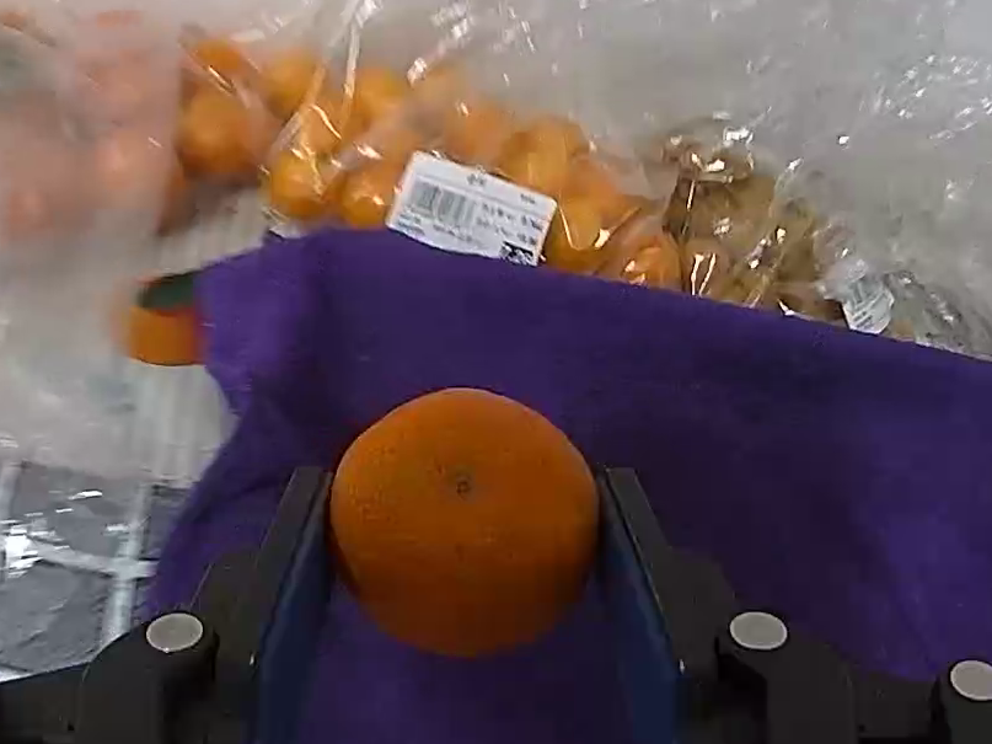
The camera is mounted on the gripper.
Tell me how wide the orange at (465, 504) is. No need to be exact. Use a full sentence.
The width across the orange at (465, 504) works out to 4 centimetres.

please estimate depth for the orange at (465, 504)
No need to be exact. Use a full sentence.
The distance between the lens and the orange at (465, 504) is 10 centimetres.

